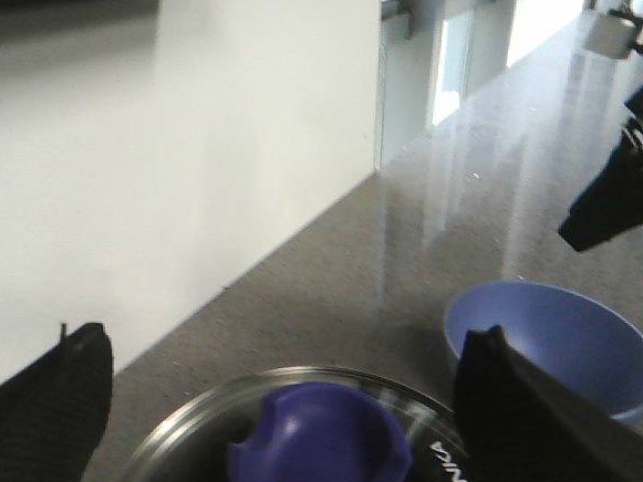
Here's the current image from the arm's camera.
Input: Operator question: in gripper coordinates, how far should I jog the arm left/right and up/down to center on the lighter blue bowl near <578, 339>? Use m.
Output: It's 0.234 meters to the right and 0.178 meters down.
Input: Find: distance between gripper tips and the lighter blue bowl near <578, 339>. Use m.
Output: It's 0.402 meters.
